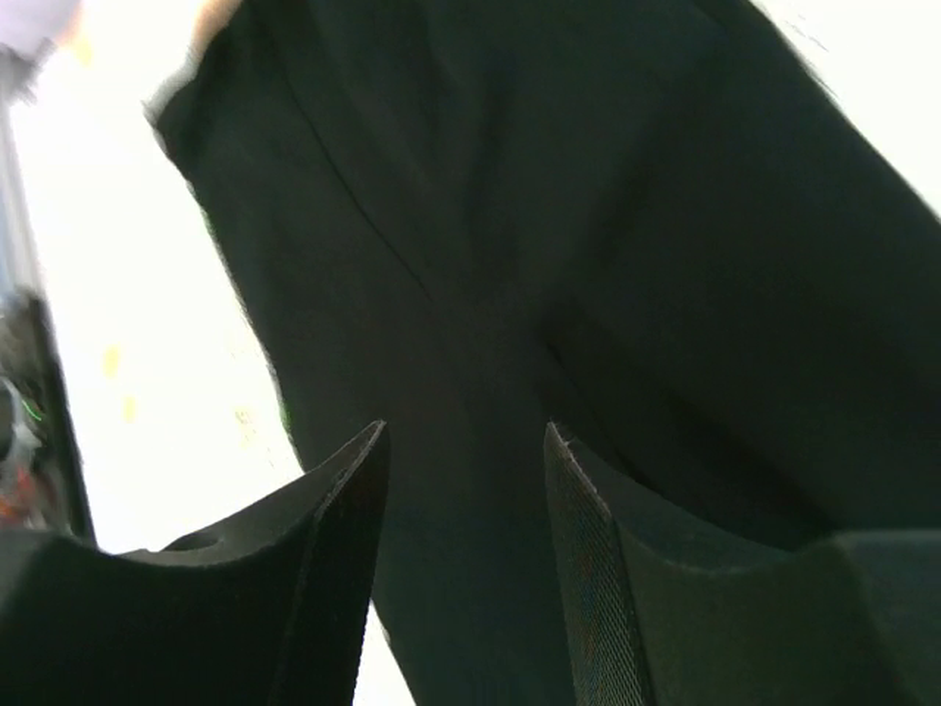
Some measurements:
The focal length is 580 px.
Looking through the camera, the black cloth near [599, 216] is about 20.3 centimetres away.
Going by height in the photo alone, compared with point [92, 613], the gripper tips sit higher.
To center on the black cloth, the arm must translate right.
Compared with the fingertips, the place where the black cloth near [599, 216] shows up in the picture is higher.
